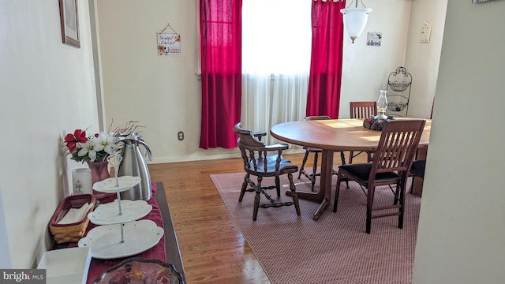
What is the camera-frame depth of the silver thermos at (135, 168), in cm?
150.0
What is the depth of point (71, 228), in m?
1.15
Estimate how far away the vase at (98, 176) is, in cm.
150.5
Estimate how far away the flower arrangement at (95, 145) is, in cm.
143.6
